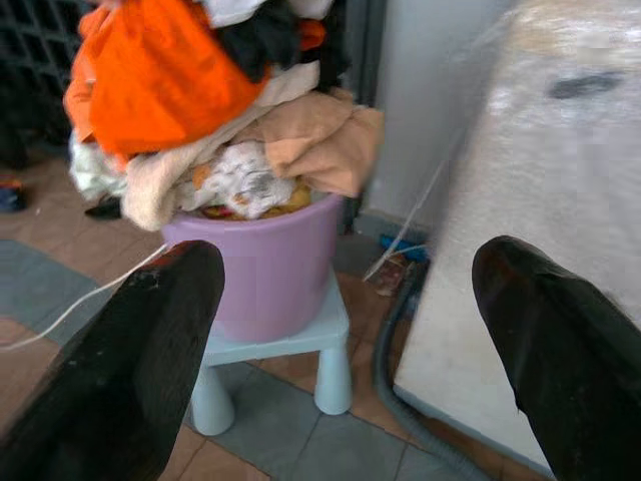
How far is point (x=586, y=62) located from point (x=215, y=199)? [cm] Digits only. 38.4
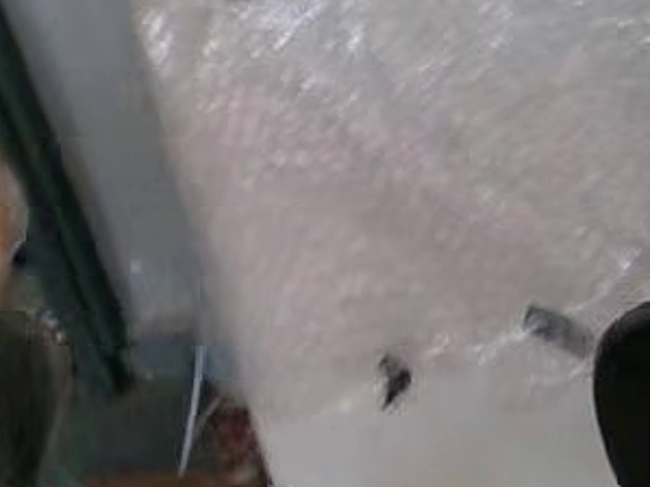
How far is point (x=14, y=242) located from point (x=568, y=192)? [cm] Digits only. 32.3
